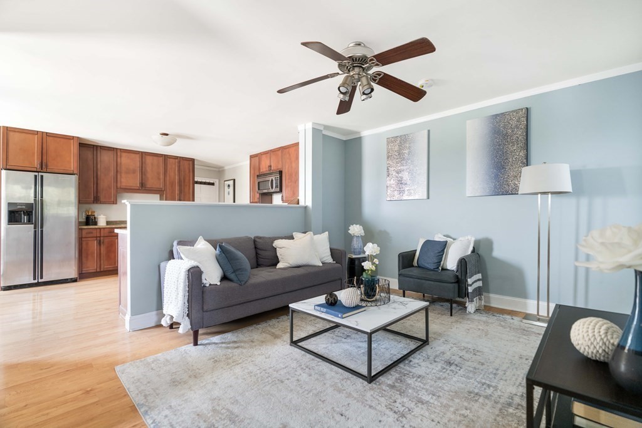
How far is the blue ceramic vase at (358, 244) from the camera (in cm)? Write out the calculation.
Opposite edges: (357, 235), (357, 255)
Real span: about 30.8 cm
Apparent span = 255 - 235 = 20 px
Focal length: about 300 px
Depth = focal length * real span / apparent span = 300 * 30.8 / 20 = 462.0 cm
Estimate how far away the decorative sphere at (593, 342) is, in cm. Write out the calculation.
Opposite edges: (571, 326), (615, 347)
Real span: about 20.1 cm
Apparent span = sqrt((615 - 571)^2 + (347 - 326)^2) = 49 px
Depth = focal length * real span / apparent span = 300 * 20.1 / 49 = 123.1 cm
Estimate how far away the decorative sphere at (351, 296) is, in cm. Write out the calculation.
Opposite edges: (340, 297), (360, 297)
Real span: about 15.7 cm
Apparent span = 360 - 340 = 20 px
Depth = focal length * real span / apparent span = 300 * 15.7 / 20 = 235.5 cm
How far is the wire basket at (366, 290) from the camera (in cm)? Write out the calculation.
Opposite edges: (344, 288), (390, 288)
Real span: about 38.5 cm
Apparent span = 390 - 344 = 46 px
Depth = focal length * real span / apparent span = 300 * 38.5 / 46 = 251.1 cm
